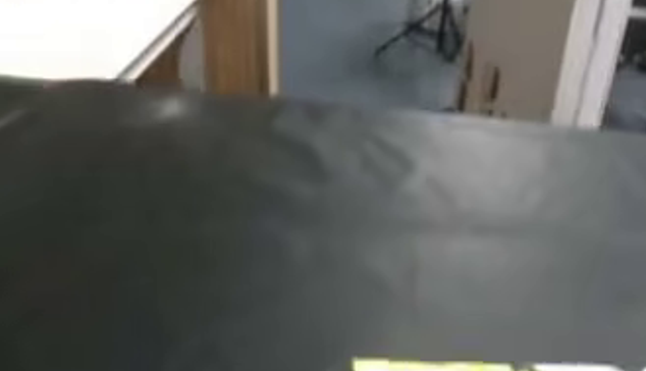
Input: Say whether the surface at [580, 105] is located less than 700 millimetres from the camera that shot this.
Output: no
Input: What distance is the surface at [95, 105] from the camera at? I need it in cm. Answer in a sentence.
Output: In this image, the depth of the surface at [95, 105] is roughly 59.5 centimetres.
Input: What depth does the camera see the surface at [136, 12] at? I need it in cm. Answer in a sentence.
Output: The camera is separated from the surface at [136, 12] by 91.3 centimetres.
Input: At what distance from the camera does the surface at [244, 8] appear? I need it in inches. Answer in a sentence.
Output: The surface at [244, 8] lies at roughly 44.2 inches from the camera.
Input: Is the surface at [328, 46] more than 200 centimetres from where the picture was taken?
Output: yes
